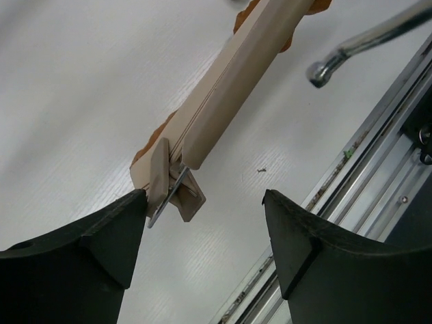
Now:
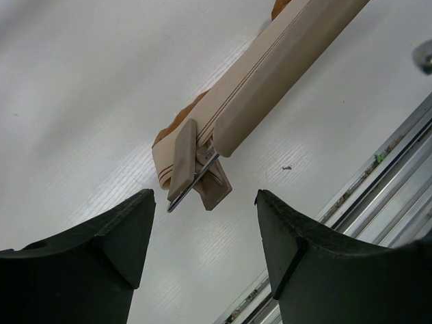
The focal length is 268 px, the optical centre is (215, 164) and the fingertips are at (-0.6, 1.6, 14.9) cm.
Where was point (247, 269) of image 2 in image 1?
[233, 272]
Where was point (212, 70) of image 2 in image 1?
[183, 83]
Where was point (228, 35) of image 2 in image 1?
[195, 48]
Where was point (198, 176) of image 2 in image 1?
[172, 190]
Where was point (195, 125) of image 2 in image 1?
[167, 143]
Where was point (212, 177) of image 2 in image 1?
[187, 190]
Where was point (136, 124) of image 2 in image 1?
[112, 139]
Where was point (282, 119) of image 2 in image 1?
[253, 124]
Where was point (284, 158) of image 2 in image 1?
[258, 161]
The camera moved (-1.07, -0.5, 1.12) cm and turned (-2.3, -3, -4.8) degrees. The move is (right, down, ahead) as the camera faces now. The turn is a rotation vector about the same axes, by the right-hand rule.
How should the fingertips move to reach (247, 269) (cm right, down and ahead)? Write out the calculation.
Match in image 1: (233, 272)
Lens distortion: small
Corrected for the turn = (233, 272) rotated by (2.3, 3, 4.8) degrees = (238, 262)
Parallax in x = 238 - 247 = -9 px, too small to triangulate
Depth by eye: about 33.2 cm
Right of the camera = (x - centre x) * depth / focal length = (247 - 215) * 33.2 / 268 = 4.0 cm
Down from the camera = (y - centre y) * depth / focal length = (269 - 164) * 33.2 / 268 = 13.0 cm
From the fingertips = (right, down, depth) - fingertips = (4.0, 13.0, 33.2) - (-0.6, 1.6, 14.9) = (4.6, 11.4, 18.3) cm
If I closed now, would that point be between the fingertips? no
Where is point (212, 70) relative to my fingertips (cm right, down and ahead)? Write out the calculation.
Match in image 1: (183, 83)
Lens distortion: small
Corrected for the turn = (183, 83) rotated by (2.3, 3, 4.8) degrees = (204, 70)
Parallax in x = 204 - 212 = -8 px, too small to triangulate
Depth by eye: about 32.6 cm
Right of the camera = (x - centre x) * depth / focal length = (212 - 215) * 32.6 / 268 = -0.4 cm
Down from the camera = (y - centre y) * depth / focal length = (70 - 164) * 32.6 / 268 = -11.4 cm
From the fingertips = (right, down, depth) - fingertips = (-0.4, -11.4, 32.6) - (-0.6, 1.6, 14.9) = (0.2, -13.0, 17.7) cm
If I closed now, would that point be between the fingertips? no
